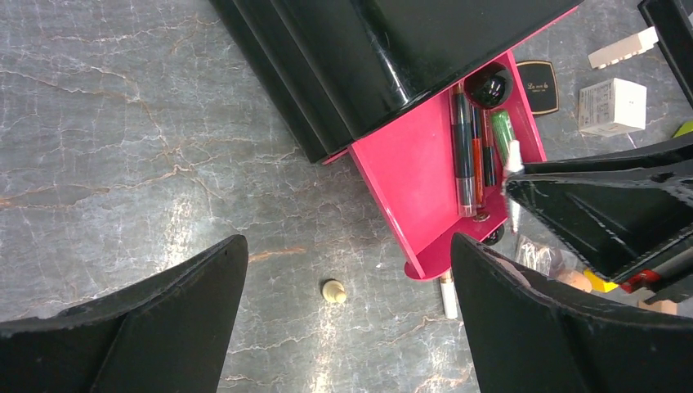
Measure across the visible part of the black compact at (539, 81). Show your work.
Physical span ≈ 6.6 cm
Edges: (533, 59), (548, 113)
Apparent span = √((548 - 533)² + (113 - 59)²) = 56 px
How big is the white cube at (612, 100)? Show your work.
Physical span ≈ 7.5 cm
Edges: (611, 136), (613, 79)
Apparent span = √((613 - 611)² + (136 - 79)²) = 57 px
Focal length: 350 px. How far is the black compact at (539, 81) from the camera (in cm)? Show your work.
Depth = focal length × physical span / apparent span = 350 × 6.6 / 56 = 41.2 cm
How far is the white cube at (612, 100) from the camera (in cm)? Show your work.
Depth = focal length × physical span / apparent span = 350 × 7.5 / 57 = 46.1 cm
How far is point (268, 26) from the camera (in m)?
0.23
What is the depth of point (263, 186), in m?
0.33
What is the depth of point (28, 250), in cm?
27.1
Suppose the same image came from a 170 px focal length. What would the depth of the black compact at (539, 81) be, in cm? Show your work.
Depth = focal length × physical span / apparent span = 170 × 6.6 / 56 = 20.0 cm
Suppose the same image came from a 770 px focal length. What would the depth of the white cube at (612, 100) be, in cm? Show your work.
Depth = focal length × physical span / apparent span = 770 × 7.5 / 57 = 101.3 cm
